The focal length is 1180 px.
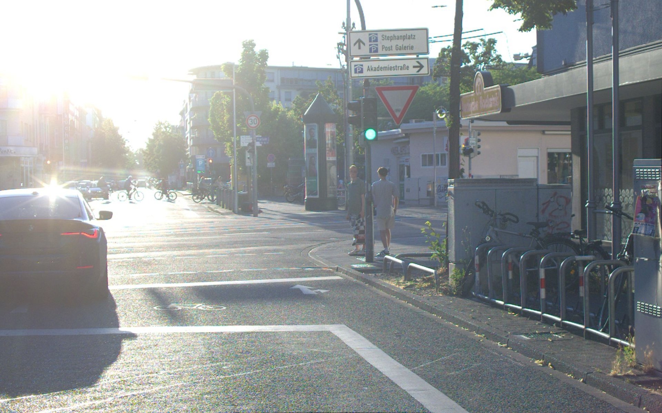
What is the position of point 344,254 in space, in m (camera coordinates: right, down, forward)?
(0.33, 1.09, 24.87)

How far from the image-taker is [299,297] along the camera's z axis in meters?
16.1

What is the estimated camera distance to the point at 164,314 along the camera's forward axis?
45.0 ft

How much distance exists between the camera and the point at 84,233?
14457 millimetres

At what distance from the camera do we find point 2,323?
12.8m

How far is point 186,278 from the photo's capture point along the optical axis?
1907 centimetres

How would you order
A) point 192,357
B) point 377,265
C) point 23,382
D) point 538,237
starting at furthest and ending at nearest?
point 377,265 → point 538,237 → point 192,357 → point 23,382

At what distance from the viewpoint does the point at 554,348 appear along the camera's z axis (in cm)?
1063

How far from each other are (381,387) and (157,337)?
346 cm

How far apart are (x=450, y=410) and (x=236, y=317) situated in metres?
5.65

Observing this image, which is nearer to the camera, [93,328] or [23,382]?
[23,382]

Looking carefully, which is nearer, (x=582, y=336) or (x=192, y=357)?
(x=192, y=357)

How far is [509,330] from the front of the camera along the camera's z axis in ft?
39.0

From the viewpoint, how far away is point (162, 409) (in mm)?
7957

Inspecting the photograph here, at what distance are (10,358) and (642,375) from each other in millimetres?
5386

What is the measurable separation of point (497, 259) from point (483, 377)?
439cm

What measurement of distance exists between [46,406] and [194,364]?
2.07m

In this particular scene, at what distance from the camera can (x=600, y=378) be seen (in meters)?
9.15

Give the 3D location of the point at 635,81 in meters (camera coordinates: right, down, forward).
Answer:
(4.49, -1.77, 17.31)

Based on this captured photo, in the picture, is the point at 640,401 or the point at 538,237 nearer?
the point at 640,401

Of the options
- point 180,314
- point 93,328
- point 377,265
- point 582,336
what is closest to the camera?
point 582,336

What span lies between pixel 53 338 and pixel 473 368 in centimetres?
439

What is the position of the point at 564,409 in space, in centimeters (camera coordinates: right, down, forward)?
(164, 143, 818)
